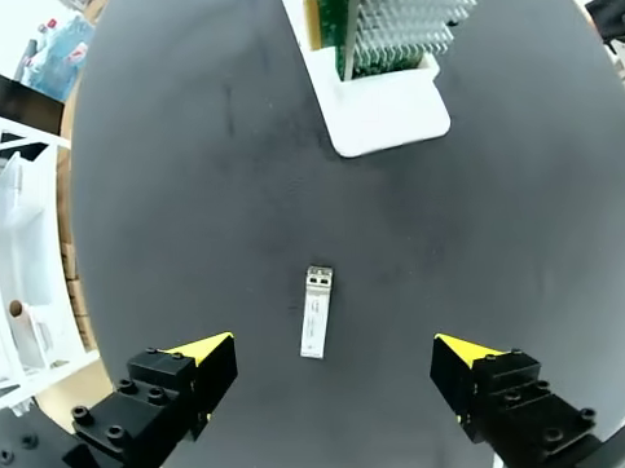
Question: Locate an optical module with one point.
Answer: (316,309)

Question: What distance separates the point at (502,255) from the camera? Measure in inches.
Answer: 6.1 inches

Question: Estimate depth: the point at (479,418). Measure in inches.
Answer: 2.5 inches

